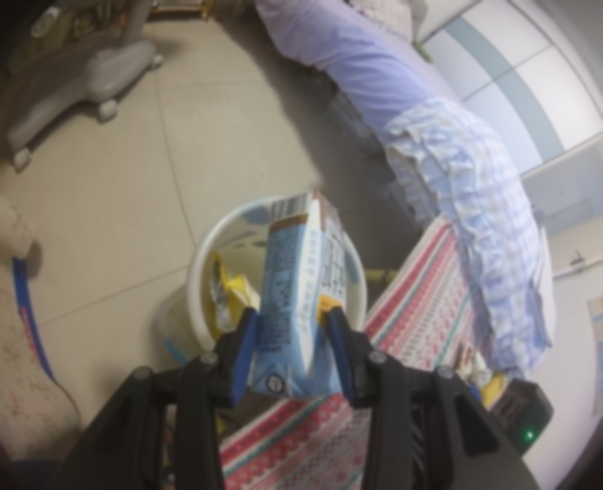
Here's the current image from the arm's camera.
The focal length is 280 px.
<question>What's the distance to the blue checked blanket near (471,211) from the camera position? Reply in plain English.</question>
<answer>The range from the camera to the blue checked blanket near (471,211) is 0.350 m.</answer>
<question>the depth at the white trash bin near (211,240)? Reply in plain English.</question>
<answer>Judging by eye, the white trash bin near (211,240) is 0.185 m from the camera.</answer>
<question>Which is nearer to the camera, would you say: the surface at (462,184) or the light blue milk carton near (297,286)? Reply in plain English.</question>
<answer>Of the surface at (462,184) and the light blue milk carton near (297,286), the lower depth value goes to the light blue milk carton near (297,286).</answer>
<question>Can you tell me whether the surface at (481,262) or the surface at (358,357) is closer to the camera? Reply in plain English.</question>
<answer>In the depth comparison of the surface at (481,262) and the surface at (358,357), the closer one is the surface at (358,357).</answer>
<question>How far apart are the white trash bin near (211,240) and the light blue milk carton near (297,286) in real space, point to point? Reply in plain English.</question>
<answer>The distance from the white trash bin near (211,240) to the light blue milk carton near (297,286) is 0.114 m.</answer>
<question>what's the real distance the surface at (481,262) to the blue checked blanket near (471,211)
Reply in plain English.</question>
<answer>Going straight from the surface at (481,262) to the blue checked blanket near (471,211) covers 0.101 m.</answer>
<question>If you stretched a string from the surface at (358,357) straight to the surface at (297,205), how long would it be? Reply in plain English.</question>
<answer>Measured point to point, the surface at (358,357) and the surface at (297,205) are 0.079 m apart.</answer>
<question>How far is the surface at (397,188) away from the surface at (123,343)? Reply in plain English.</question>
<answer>Measured point to point, the surface at (397,188) and the surface at (123,343) are 0.986 m apart.</answer>
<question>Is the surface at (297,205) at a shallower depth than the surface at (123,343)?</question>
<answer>yes</answer>
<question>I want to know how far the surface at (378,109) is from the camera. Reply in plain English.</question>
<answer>The z-distance from the camera to the surface at (378,109) is 0.481 m.</answer>
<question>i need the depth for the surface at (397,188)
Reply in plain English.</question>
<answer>The surface at (397,188) appears at a camera distance of 0.827 m.</answer>
